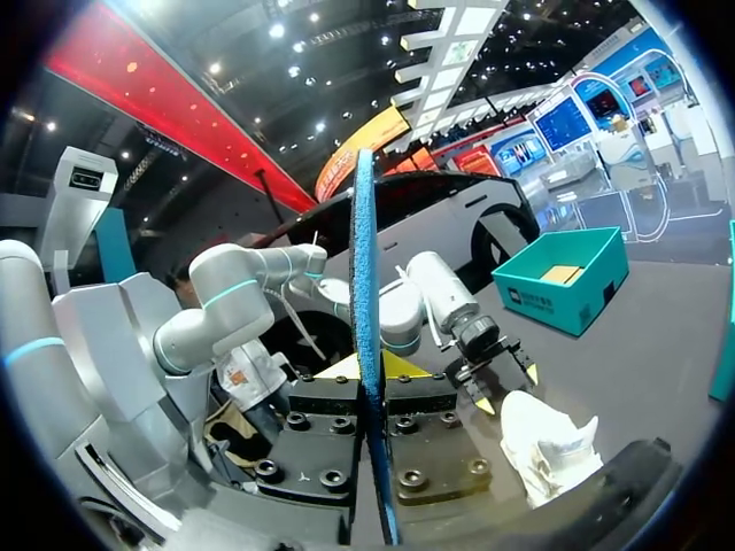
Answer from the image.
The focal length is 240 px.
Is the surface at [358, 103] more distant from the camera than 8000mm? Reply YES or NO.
NO
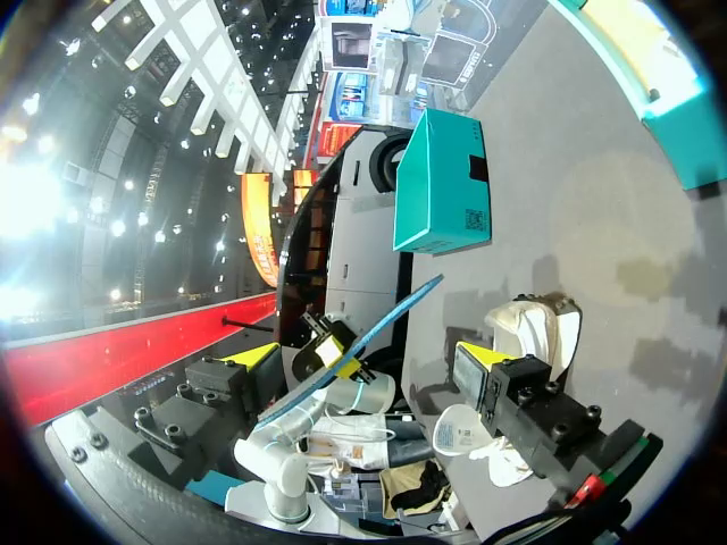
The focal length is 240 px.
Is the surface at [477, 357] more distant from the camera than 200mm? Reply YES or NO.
NO
